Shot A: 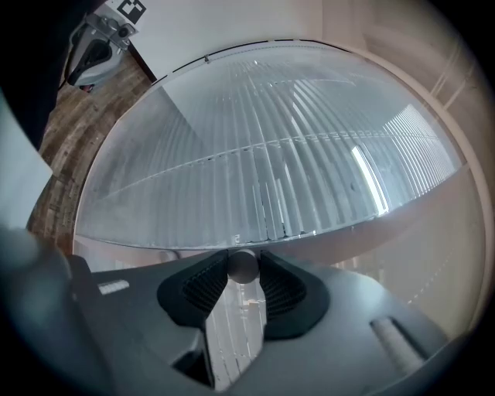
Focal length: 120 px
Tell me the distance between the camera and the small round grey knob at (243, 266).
about 4.2 inches
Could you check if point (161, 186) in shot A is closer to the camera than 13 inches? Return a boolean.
true
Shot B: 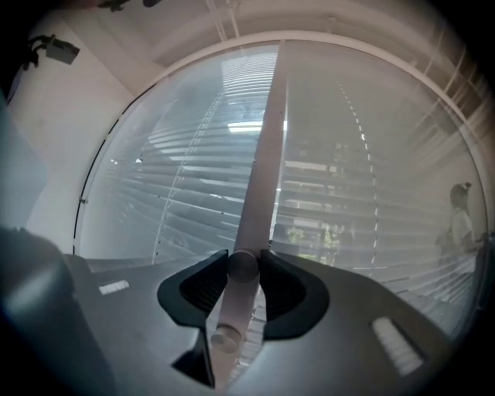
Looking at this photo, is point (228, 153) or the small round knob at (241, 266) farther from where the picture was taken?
point (228, 153)
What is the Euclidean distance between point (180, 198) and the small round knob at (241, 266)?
about 6.0 inches
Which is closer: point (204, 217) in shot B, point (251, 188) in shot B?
point (251, 188) in shot B
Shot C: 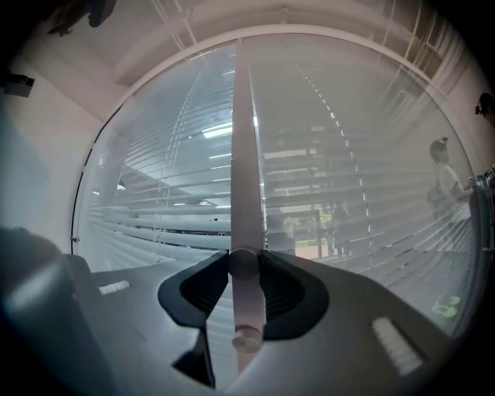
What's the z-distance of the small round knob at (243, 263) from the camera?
about 4.0 inches
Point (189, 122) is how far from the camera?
about 9.0 inches
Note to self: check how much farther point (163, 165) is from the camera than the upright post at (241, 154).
about 3.4 inches
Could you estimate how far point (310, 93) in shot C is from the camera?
about 6.5 inches
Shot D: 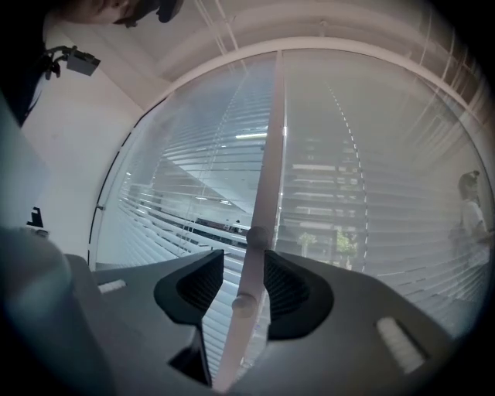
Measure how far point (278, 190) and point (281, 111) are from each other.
about 7.6 inches
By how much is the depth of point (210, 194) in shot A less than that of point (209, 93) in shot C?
2.8 inches
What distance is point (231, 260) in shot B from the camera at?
about 4.0 inches
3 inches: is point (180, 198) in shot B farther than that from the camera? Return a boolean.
true
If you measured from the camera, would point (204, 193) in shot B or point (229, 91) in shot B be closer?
point (204, 193) in shot B
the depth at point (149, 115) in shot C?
about 12.6 inches
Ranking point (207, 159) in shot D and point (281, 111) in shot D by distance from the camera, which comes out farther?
point (207, 159) in shot D
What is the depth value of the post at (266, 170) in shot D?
about 7.3 inches
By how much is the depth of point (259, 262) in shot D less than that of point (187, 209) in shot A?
1.4 inches
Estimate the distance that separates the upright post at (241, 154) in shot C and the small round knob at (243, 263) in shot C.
about 4.6 inches
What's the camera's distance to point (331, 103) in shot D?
about 8.1 inches
